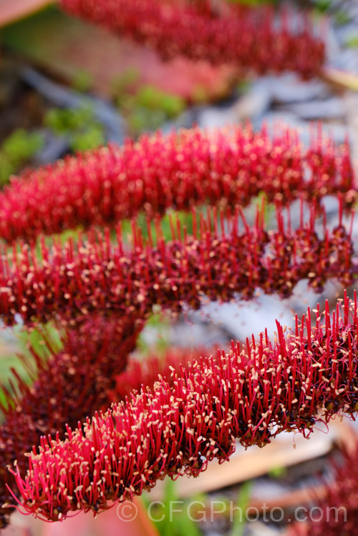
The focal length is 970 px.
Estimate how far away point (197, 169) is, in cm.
66.4
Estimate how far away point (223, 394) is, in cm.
52.9
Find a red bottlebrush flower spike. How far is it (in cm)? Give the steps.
Location: (152, 370)
Edges: (113, 391), (205, 349)
Apparent size = sqrt((205 - 113)**2 + (391 - 349)**2) = 101 px
Actual size ~ 6.5 cm
Depth = focal length * actual size / apparent size = 970 * 6.5 / 101 = 62.4 cm
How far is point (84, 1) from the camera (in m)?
0.854
